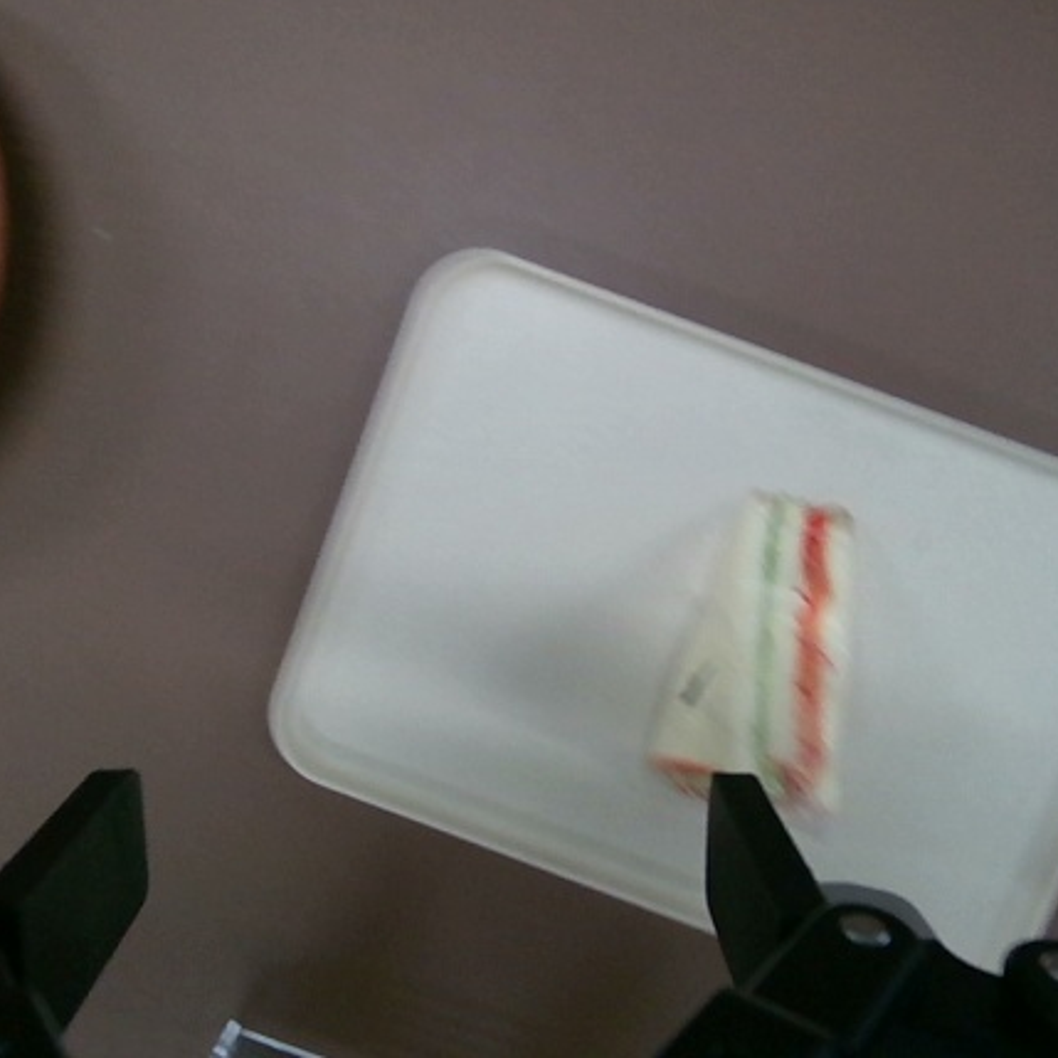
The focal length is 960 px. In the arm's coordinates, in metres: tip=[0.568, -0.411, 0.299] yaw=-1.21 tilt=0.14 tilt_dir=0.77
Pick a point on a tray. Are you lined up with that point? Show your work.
Tray: at (565, 442)
Going straight down, the gripper lands at: (510, 565)
Offset right in the picture ≈ 0.027 m
Offset up in the picture ≈ 0.057 m
Picture right, in the arm's axes = (cos(yaw), sin(yaw)) = (cos(-1.21), sin(-1.21)) = (0.353, -0.936)
Picture up, in the arm's axes = (-sin(yaw), cos(yaw)) = (0.936, 0.353)
Move = offset right × picture right + offset up × picture up = 0.027 × (0.353, -0.936) + 0.057 × (0.936, 0.353) = (0.063, -0.005) m
Target = tip + move = (0.568, -0.411) + (0.063, -0.005) = (0.631, -0.416) m
Distance to move = √(0.063² + (-0.005)²) = 0.063 m
Lined up (within 0.02 m)? 0.063 ≥ 0.02, so no
